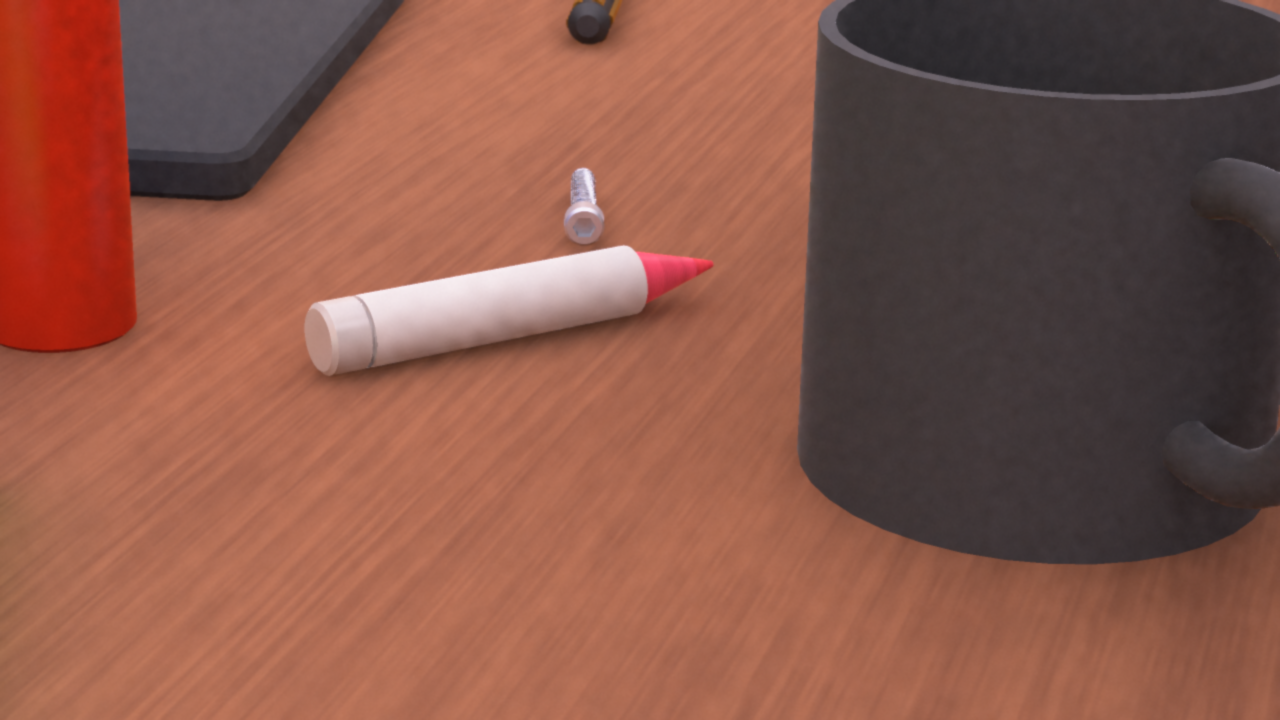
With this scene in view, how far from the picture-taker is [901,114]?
41.4cm

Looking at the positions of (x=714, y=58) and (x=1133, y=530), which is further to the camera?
(x=714, y=58)

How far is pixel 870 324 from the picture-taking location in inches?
16.98

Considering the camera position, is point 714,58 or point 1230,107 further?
point 714,58

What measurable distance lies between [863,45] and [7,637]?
188mm

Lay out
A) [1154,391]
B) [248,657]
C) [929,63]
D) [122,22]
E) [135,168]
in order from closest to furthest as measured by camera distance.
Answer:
1. [248,657]
2. [1154,391]
3. [929,63]
4. [135,168]
5. [122,22]

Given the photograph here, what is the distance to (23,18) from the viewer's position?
0.482 m

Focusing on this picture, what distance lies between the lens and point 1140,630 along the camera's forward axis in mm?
408

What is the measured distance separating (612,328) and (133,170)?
141 millimetres

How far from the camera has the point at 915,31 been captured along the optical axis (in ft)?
1.555

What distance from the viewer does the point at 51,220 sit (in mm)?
498

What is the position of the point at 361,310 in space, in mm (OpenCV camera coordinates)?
(-55, -10, 497)

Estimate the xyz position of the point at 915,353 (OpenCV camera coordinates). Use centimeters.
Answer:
(4.7, -0.1, 42.6)

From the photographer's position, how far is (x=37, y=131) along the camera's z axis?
491 mm

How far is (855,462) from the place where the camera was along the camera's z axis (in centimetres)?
44.2

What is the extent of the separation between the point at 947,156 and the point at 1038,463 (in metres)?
0.055

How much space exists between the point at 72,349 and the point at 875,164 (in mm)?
181
